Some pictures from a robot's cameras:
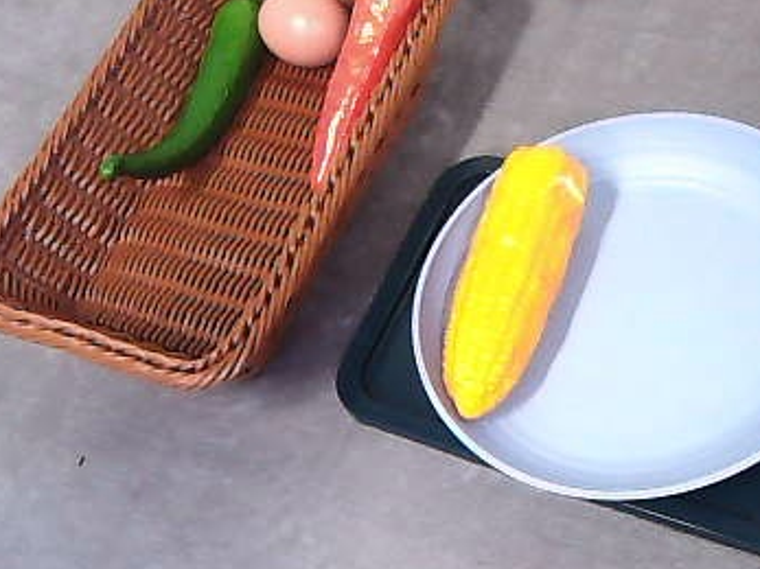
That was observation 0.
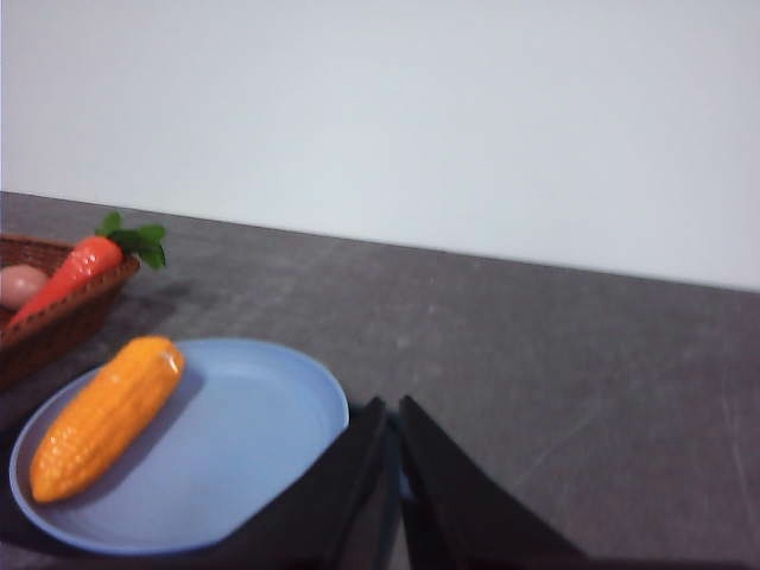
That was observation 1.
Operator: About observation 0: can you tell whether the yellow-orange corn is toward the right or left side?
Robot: right
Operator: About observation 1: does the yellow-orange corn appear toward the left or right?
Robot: left
